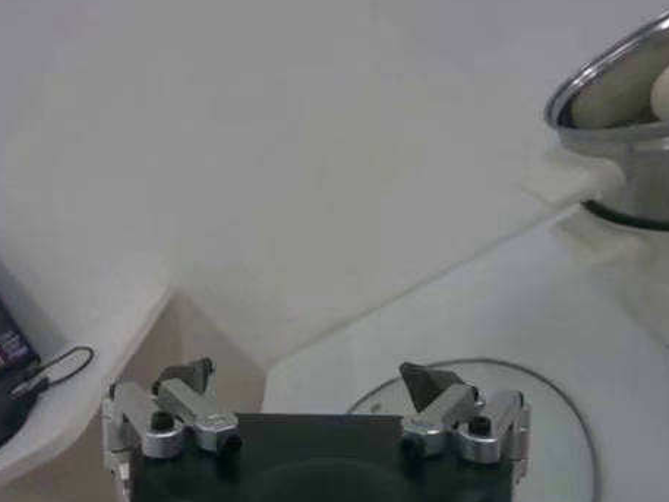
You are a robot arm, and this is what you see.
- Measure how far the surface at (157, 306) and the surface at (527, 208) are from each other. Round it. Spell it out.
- Twenty-two inches
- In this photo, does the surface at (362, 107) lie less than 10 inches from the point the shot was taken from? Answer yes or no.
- No
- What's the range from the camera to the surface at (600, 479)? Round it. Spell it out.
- Fifteen inches
